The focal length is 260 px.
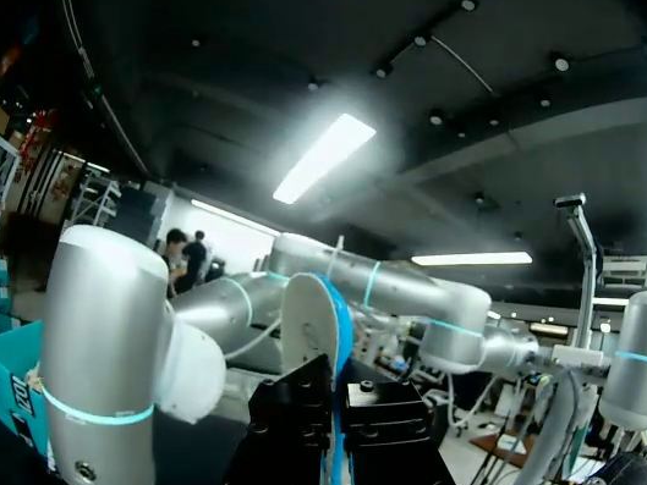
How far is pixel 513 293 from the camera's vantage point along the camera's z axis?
419.5cm

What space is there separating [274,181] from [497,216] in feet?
10.36

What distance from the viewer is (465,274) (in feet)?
14.92

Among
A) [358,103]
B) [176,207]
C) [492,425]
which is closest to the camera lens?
[358,103]

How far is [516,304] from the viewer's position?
428.2 cm

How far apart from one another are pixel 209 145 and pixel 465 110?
320.7 centimetres

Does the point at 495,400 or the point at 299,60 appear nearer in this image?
the point at 299,60

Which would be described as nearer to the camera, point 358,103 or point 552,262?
point 358,103

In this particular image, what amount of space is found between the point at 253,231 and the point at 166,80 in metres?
3.05

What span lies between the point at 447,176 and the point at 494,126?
100.2 centimetres

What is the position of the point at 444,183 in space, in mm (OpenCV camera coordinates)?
(1357, -690, 2655)

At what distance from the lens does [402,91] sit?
1809mm

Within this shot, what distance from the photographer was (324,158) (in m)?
2.18

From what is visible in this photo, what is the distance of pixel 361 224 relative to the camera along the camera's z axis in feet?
14.05

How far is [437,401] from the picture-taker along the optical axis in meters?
1.72

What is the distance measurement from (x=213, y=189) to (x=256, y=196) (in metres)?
0.82

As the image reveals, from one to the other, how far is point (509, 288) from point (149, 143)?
7.30 m

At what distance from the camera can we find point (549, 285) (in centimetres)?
345.9

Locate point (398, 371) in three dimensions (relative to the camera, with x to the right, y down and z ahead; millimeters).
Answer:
(678, 1174, 2075)

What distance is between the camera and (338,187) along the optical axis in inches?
136.31

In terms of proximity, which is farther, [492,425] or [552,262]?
[552,262]

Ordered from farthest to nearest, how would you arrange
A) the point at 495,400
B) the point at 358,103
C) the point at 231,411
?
the point at 495,400 > the point at 358,103 > the point at 231,411

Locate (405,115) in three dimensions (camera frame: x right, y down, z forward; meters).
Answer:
(0.717, -1.162, 2.050)
